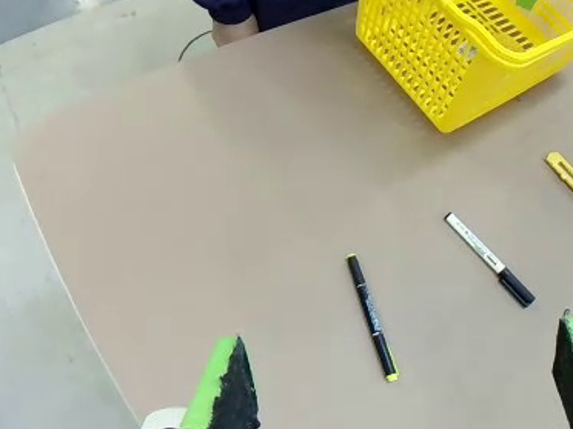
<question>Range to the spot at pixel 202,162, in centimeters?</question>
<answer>59.5 cm</answer>
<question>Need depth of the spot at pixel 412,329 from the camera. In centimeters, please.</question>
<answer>54.7 cm</answer>
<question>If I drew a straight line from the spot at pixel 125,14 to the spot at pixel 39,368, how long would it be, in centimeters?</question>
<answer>121.4 cm</answer>
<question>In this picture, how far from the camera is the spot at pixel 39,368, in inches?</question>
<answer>50.3 in</answer>
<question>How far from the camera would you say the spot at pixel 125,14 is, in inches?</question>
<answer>72.2 in</answer>
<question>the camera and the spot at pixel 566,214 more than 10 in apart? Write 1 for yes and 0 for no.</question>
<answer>1</answer>
